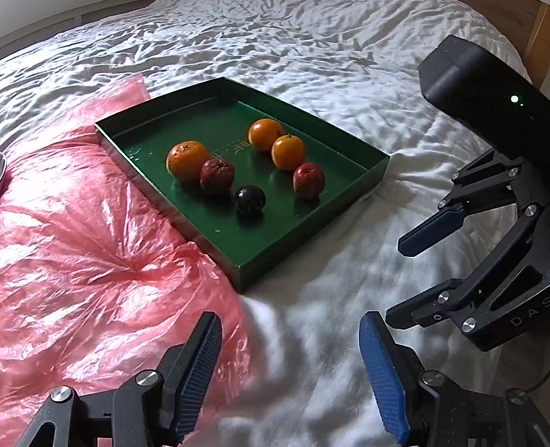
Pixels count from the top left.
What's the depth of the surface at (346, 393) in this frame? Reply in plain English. Roughly 6.8 inches from the viewpoint.
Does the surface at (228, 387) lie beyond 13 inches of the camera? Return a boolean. false
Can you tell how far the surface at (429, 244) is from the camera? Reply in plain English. The depth is 7.9 inches.
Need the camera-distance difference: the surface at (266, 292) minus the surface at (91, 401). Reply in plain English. My estimate is 6.1 inches.
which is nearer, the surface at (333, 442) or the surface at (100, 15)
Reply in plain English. I'd say the surface at (333, 442).
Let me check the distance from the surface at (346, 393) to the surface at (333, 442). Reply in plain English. 1.4 inches
